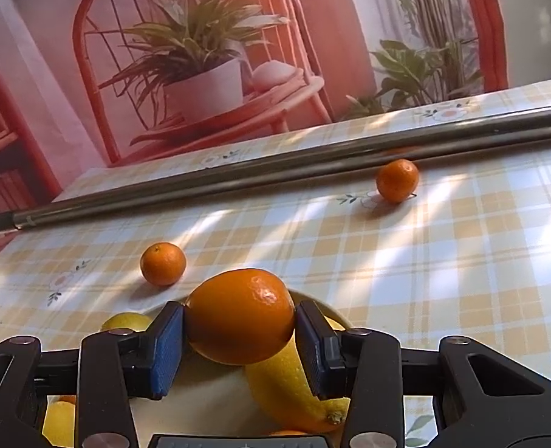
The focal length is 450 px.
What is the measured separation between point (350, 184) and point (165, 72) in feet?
1.572

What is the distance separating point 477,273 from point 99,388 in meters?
0.248

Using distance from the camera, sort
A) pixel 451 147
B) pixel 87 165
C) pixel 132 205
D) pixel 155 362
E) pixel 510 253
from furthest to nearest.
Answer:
1. pixel 87 165
2. pixel 132 205
3. pixel 451 147
4. pixel 510 253
5. pixel 155 362

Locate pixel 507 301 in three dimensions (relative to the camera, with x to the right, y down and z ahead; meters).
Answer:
(0.135, 0.046, 0.236)

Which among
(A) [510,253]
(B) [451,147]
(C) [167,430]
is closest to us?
(C) [167,430]

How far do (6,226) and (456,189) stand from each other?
613mm

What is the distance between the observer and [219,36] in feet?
2.425

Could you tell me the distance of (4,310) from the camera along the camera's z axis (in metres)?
0.417

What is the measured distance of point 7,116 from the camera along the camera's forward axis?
0.673 metres

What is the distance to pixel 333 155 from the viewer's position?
41.1 centimetres

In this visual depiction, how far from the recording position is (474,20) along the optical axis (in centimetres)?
87.3

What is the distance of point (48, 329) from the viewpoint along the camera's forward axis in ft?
1.194

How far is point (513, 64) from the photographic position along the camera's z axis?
124.2 cm

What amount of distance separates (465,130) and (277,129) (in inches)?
20.15

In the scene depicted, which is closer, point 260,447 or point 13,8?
point 260,447

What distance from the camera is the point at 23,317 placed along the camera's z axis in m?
0.394

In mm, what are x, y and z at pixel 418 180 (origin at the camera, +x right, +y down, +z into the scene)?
(112, -33, 343)

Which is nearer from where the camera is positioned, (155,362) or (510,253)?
(155,362)

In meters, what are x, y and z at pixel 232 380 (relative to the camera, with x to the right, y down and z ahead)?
(-0.024, 0.092, 0.253)

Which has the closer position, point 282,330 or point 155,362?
point 155,362

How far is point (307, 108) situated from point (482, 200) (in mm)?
582

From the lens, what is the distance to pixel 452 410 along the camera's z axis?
0.075 meters

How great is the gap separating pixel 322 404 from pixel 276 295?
70mm
